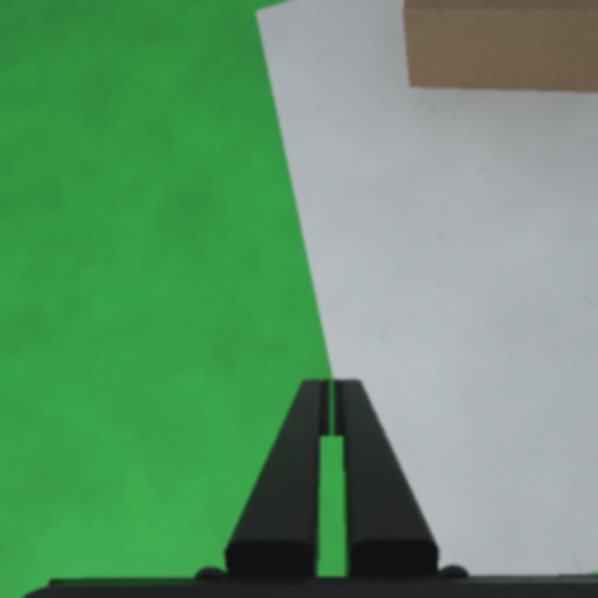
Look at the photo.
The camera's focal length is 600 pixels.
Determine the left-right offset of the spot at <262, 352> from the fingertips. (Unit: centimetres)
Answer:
Just about 4.2 cm to the left.
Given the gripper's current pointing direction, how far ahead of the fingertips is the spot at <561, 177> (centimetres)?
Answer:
23.0 cm from the fingertips.
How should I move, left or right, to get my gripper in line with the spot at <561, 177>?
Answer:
Hmm, right.
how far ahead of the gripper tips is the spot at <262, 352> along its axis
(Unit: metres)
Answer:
About 0.186 m along the axis.
